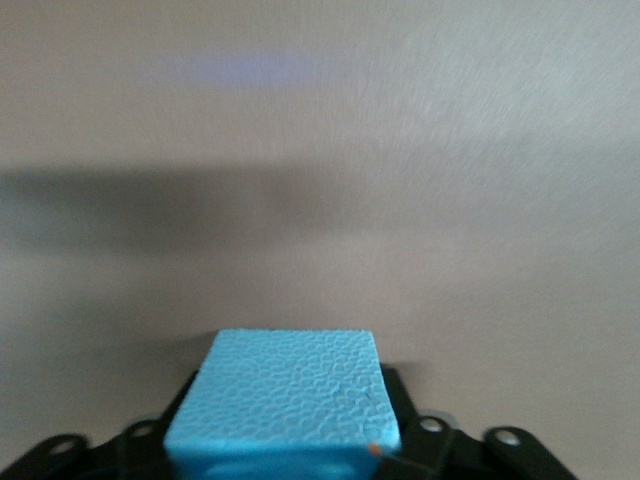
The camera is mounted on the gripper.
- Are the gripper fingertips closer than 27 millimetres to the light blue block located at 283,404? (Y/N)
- N
